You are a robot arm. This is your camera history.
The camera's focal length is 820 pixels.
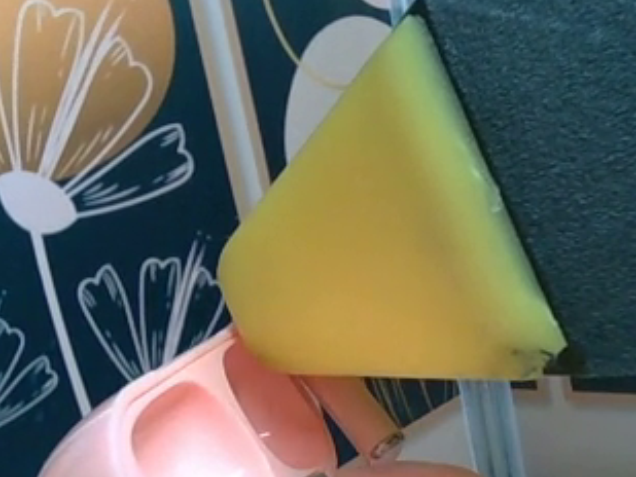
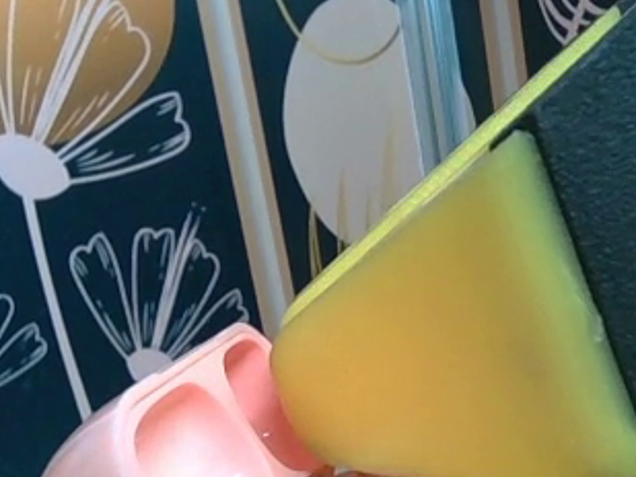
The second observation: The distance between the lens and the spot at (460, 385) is 73 millimetres.
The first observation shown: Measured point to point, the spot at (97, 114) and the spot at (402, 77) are 577 millimetres apart.
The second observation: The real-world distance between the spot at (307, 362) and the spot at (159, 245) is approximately 569 millimetres.
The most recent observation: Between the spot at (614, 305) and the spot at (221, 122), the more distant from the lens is the spot at (221, 122).
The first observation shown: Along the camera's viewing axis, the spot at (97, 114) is 619 millimetres out.
